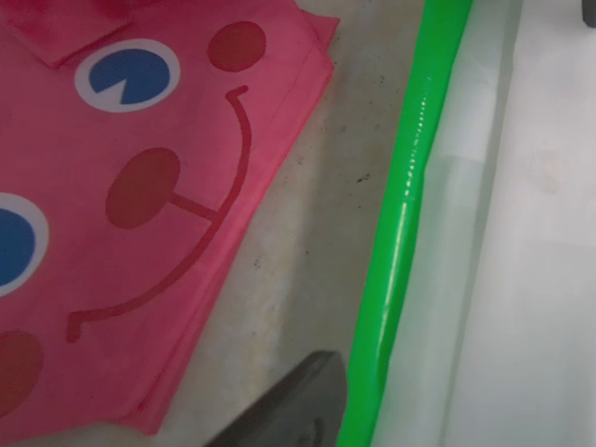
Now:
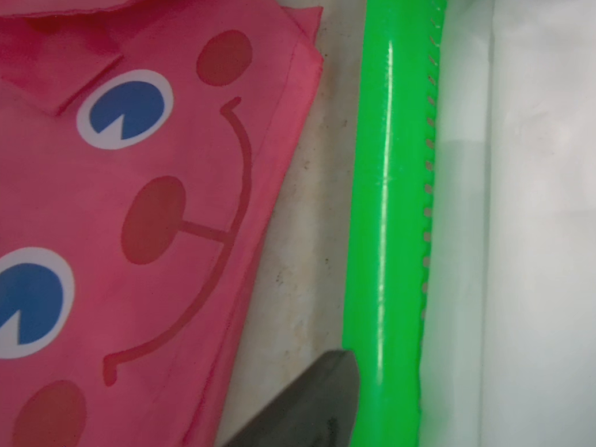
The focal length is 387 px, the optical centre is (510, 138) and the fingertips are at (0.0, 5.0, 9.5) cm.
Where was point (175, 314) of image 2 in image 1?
[150, 281]
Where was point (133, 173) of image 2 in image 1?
[128, 138]
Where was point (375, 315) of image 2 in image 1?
[380, 319]
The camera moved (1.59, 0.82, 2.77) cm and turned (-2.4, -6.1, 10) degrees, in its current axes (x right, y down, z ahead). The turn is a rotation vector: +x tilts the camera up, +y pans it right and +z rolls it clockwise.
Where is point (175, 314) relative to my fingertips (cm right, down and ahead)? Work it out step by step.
Match in image 1: (150, 281)
Lens distortion: small
With the camera's turn undone = (150, 281) rotated by (2.4, 6.1, -10) degrees = (250, 303)
Disparity in x = 250 - 175 = 75 px
Pixels from centre = 250 - 510 = -260 px
Depth = (focal length × move right - pixels from centre × move ahead) / disparity = (387 × 1.59 - (-260) × 2.77) / 75 = (615.33 - (-720.2)) / 75 = 1335.53 / 75 = 17.8 cm
Right of the camera ≈ -15.5 cm
Down from the camera ≈ 7.6 cm
Offset = (right, down, depth) - fingertips = (-15.5, 7.6, 17.8) - (0.0, 5.0, 9.5) = (-15.5, 2.6, 8.3) cm
Would the fingertips close on that exact spot? no
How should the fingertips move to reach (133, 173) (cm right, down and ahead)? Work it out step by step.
Match in image 1: (128, 138)
Lens distortion: small
With the camera's turn undone = (128, 138) rotated by (2.4, 6.1, -10) degrees = (206, 179)
Disparity in x = 206 - 133 = 73 px
Pixels from centre = 206 - 510 = -304 px
Depth = (focal length × move right - pixels from centre × move ahead) / disparity = (387 × 1.59 - (-304) × 2.77) / 73 = (615.33 - (-842.08)) / 73 = 1457.41 / 73 = 20.0 cm
Right of the camera ≈ -19.6 cm
Down from the camera ≈ 1.6 cm
Offset = (right, down, depth) - fingertips = (-19.6, 1.6, 20.0) - (0.0, 5.0, 9.5) = (-19.6, -3.4, 10.5) cm
Would the fingertips close on that exact spot? no
